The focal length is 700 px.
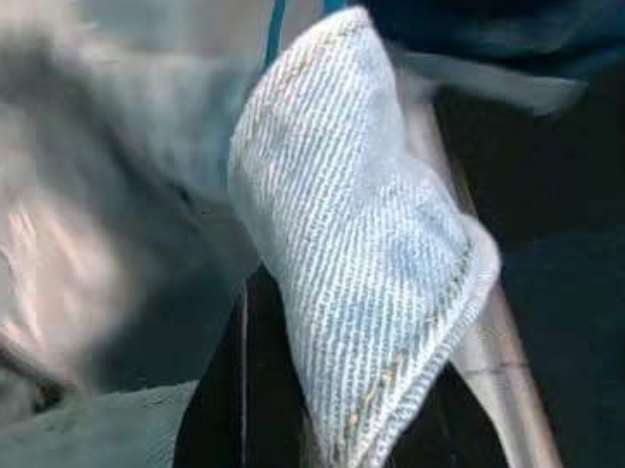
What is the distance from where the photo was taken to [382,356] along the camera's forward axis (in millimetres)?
70

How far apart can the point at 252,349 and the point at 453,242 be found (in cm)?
2.4

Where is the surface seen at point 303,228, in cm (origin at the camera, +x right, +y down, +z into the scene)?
(-0.1, -0.1, 7.7)

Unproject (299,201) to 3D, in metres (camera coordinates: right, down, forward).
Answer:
(-0.002, -0.004, 0.078)

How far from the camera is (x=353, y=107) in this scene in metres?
0.078

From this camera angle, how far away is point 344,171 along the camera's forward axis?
7.7 cm

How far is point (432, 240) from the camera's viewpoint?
75 mm

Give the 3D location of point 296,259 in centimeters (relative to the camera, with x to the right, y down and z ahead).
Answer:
(-0.2, 0.3, 7.6)

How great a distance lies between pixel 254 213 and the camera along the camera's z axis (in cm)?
8.5

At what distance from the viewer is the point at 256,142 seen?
83 millimetres

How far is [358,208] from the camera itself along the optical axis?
75 millimetres

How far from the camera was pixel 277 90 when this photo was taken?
0.084m

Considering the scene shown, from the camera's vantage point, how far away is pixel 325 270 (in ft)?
0.241

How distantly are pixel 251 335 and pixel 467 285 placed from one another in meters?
0.023
